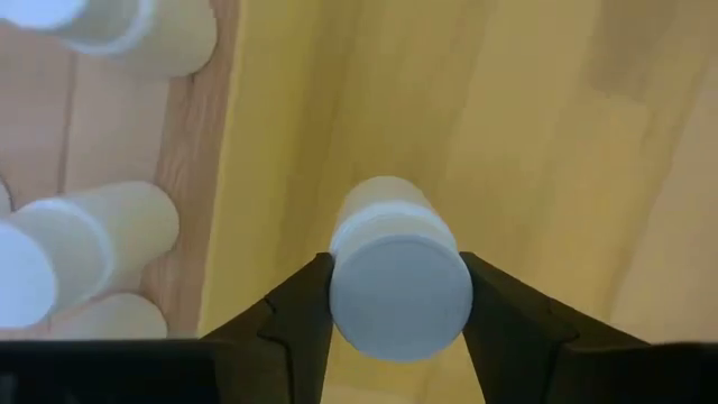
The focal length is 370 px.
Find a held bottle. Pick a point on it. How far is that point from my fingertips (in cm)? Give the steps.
Where the fingertips would meet: at (395, 265), depth ≈ 10.9 cm
Held bottle: at (399, 275), depth ≈ 8.9 cm
Forward = object depth - fingertip depth = 8.9 - 10.9 = -2.0 cm
Right of the fingertips ≈ -0.1 cm
Down from the fingertips ≈ -0.1 cm
Straight-line distance = sqrt(forward^2 + right^2 + down^2) = sqrt((-2.0)^2 + (-0.1)^2 + (-0.1)^2) = 2.0 cm
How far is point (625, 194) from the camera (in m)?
0.168
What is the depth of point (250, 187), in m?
0.127
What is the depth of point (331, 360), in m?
0.191
